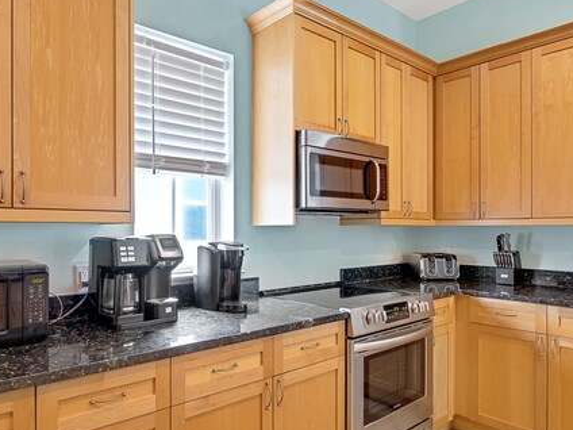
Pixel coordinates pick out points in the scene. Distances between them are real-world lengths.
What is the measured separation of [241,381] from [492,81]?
269 cm

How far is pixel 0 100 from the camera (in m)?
1.31

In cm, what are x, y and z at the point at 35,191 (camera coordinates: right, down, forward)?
(-87, -8, 139)

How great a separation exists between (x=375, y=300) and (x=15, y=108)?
185 centimetres

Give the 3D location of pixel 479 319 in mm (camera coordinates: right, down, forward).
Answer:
(1202, 666, 2813)

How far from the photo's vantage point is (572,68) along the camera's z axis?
2.82 m

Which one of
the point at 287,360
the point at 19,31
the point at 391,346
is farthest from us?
the point at 391,346

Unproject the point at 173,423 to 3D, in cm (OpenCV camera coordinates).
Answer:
(-39, 72, 140)

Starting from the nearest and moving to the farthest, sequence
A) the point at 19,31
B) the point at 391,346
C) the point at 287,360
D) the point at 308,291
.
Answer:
1. the point at 19,31
2. the point at 287,360
3. the point at 391,346
4. the point at 308,291

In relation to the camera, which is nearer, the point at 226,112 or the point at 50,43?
the point at 50,43

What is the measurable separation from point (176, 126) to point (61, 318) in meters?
1.08

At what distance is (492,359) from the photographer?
276 cm

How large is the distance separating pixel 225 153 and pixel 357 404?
4.83ft

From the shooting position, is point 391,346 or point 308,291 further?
point 308,291

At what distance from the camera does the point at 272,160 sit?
2.36 m

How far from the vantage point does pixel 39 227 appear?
167cm

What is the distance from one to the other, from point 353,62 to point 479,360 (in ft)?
6.61

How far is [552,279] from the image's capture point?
10.2 feet

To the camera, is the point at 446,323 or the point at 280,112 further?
the point at 446,323

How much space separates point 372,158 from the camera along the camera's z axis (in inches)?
105

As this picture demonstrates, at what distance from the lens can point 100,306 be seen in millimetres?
1651

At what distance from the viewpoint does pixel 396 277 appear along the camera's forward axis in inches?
137

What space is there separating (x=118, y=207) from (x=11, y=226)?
1.48 ft
